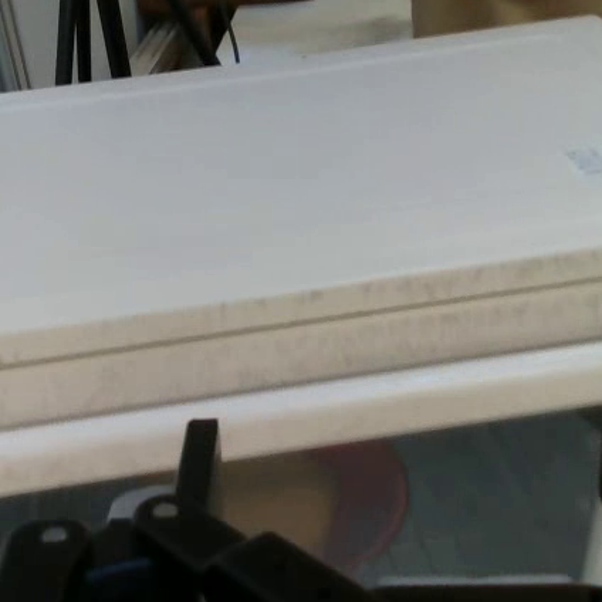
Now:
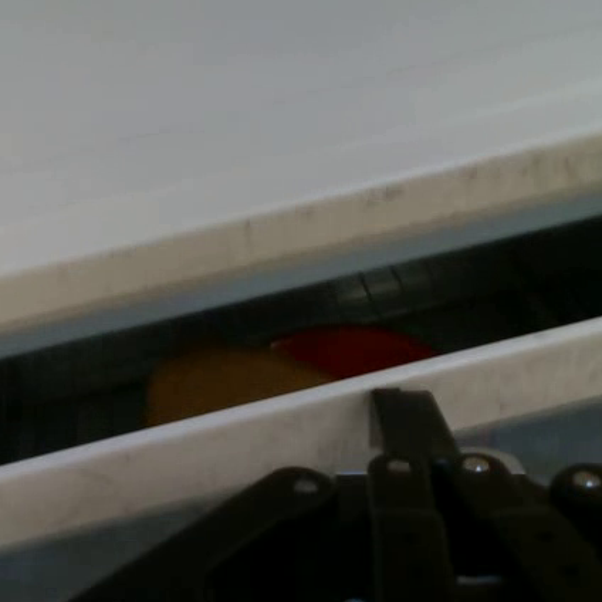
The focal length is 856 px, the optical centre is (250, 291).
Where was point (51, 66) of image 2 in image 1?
[105, 190]
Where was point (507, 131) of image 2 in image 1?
[392, 263]
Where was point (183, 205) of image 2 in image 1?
[184, 291]
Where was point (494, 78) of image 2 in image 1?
[394, 228]
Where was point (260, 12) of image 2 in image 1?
[253, 165]
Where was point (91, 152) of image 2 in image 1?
[127, 252]
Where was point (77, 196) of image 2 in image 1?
[116, 280]
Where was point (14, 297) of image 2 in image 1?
[71, 339]
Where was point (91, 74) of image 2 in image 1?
[132, 198]
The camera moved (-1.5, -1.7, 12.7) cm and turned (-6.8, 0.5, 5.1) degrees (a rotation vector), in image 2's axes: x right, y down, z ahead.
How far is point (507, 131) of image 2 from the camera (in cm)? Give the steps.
In image 1: (392, 263)
Lens distortion: small
With the camera's turn undone = (392, 263) rotated by (6.8, -0.5, -5.1) degrees = (378, 148)
Shift in x = 378 - 507 = -129 px
Pixels from centre = 378 - 250 = 128 px
Depth = (focal length * move right - pixels from centre * move ahead) / shift = (856 * (-1.5) - 128 * 12.7) / (-129) = (-1284 - 1625.6) / (-129) = -2909.6 / (-129) = 22.6 cm
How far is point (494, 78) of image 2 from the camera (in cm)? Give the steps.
In image 1: (394, 228)
Lens distortion: small
With the camera's turn undone = (394, 228) rotated by (6.8, -0.5, -5.1) degrees = (378, 112)
Shift in x = 378 - 494 = -116 px
Pixels from centre = 378 - 250 = 128 px
Depth = (focal length * move right - pixels from centre * move ahead) / shift = (856 * (-1.5) - 128 * 12.7) / (-116) = (-1284 - 1625.6) / (-116) = -2909.6 / (-116) = 25.1 cm
